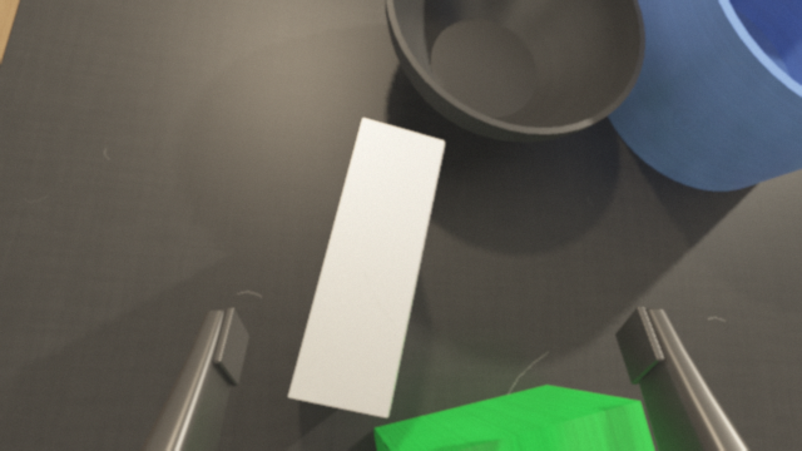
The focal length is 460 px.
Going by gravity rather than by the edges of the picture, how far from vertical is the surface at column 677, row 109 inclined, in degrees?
roughly 1 degree
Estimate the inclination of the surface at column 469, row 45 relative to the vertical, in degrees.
roughly 90 degrees
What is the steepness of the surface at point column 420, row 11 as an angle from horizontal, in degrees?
roughly 48 degrees
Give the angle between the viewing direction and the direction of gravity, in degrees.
roughly 18 degrees
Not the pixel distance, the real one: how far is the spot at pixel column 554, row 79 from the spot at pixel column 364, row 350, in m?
roughly 0.176 m
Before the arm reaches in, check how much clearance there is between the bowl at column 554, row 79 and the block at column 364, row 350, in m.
roughly 0.027 m
